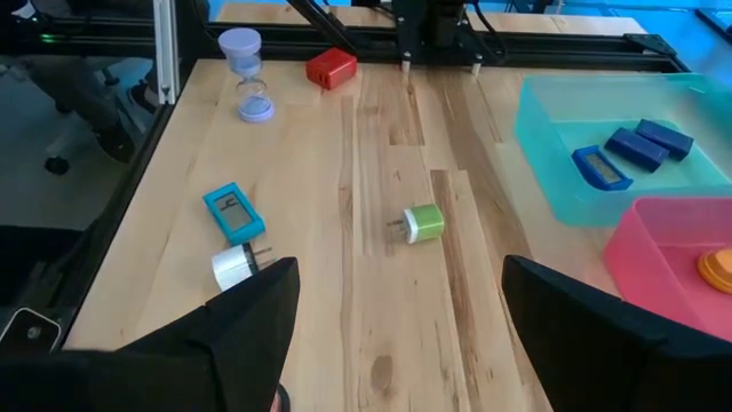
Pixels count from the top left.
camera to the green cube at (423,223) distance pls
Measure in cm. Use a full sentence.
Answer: The green cube at (423,223) appears at a camera distance of 34.7 cm.
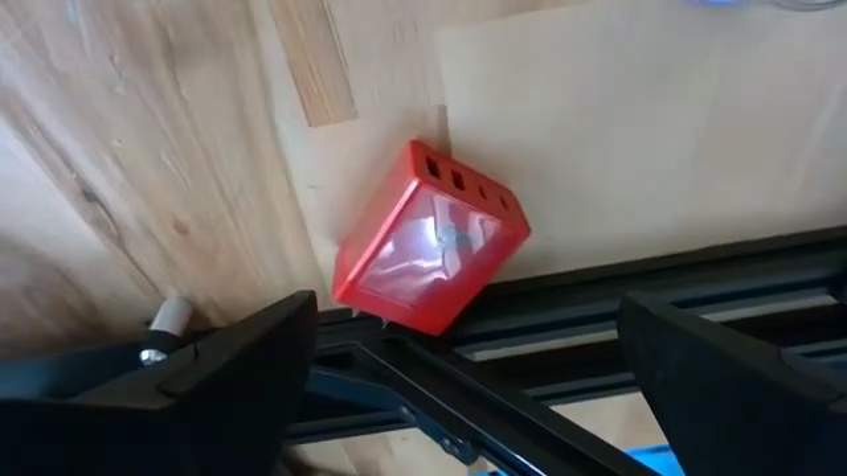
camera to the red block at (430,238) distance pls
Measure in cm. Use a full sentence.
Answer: The red block at (430,238) appears at a camera distance of 13.4 cm.
